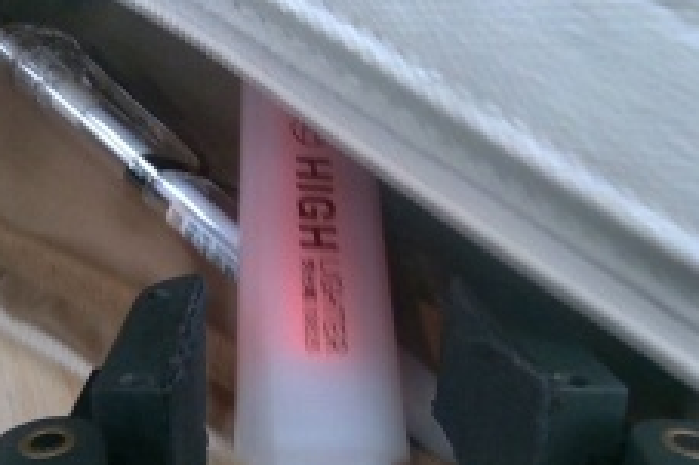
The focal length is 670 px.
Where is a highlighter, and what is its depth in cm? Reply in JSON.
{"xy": [318, 408], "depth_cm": 8.3}
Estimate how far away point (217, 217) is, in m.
0.122
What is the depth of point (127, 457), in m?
0.068
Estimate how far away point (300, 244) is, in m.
0.093
